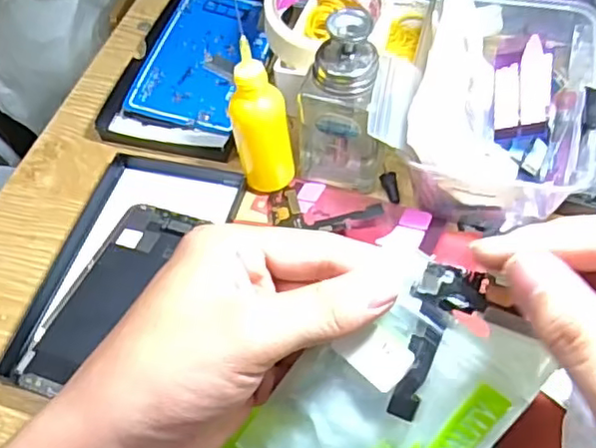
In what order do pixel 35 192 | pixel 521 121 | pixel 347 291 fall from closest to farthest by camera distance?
pixel 347 291
pixel 521 121
pixel 35 192

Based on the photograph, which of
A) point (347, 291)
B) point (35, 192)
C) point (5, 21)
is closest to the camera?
point (347, 291)

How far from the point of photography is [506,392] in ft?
0.82

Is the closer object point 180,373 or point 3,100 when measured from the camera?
point 180,373

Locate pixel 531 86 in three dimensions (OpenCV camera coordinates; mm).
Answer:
(149, -88, 402)

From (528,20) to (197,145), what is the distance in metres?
0.36

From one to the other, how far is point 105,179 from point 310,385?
248mm

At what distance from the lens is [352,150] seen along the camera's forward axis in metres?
0.42

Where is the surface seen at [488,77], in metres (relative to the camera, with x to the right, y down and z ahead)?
(0.125, -0.097, 0.414)

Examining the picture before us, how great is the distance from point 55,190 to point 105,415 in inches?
10.92

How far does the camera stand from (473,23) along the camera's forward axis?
0.46 m

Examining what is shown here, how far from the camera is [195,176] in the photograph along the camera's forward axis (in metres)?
0.44

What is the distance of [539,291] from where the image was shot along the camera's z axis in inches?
8.38

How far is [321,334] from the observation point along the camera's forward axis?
0.769ft

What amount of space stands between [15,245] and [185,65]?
187mm

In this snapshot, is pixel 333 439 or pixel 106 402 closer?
pixel 106 402

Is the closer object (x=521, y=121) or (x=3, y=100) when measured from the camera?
(x=521, y=121)

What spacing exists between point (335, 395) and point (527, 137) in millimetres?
226

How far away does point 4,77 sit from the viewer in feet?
2.32

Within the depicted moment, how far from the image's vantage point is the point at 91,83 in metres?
0.52

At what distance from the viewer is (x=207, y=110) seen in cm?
47.3

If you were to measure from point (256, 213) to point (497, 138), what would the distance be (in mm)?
166

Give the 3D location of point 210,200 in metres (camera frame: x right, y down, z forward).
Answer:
(-0.060, -0.016, 0.428)
